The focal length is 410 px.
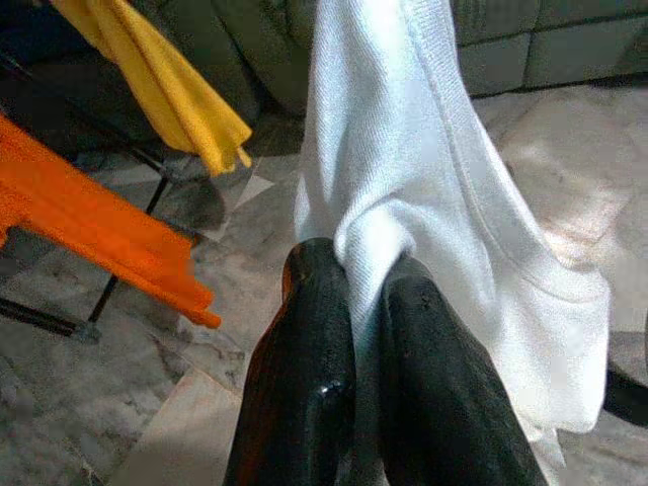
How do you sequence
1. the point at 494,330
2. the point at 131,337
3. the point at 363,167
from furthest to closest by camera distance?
the point at 131,337, the point at 494,330, the point at 363,167

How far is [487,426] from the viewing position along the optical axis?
55 millimetres

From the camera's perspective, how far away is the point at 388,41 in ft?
0.269

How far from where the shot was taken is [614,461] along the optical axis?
0.654m

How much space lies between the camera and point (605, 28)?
0.877m

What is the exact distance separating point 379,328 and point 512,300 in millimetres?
74

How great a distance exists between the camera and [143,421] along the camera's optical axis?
36.29 inches

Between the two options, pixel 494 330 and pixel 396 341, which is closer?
pixel 396 341

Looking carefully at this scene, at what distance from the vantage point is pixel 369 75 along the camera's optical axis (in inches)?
3.31

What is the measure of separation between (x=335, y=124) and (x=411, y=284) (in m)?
0.042

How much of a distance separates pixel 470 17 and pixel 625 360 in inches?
28.99

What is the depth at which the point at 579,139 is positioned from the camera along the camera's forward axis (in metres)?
0.957

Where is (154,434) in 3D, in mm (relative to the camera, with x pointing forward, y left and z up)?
(898, 384, -430)

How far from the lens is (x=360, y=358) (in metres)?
0.072

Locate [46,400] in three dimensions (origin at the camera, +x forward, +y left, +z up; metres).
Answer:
(1.033, 0.718, -0.407)

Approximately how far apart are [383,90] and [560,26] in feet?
3.392

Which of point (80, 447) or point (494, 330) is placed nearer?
point (494, 330)

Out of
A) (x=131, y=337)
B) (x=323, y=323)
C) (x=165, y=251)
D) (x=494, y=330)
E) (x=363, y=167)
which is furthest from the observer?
(x=131, y=337)

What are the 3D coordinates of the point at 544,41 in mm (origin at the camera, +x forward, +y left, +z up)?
(913, -488, 451)

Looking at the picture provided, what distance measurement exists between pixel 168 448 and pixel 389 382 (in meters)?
0.978

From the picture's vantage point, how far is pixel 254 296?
1.007 m

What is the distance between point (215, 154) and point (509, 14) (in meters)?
0.682
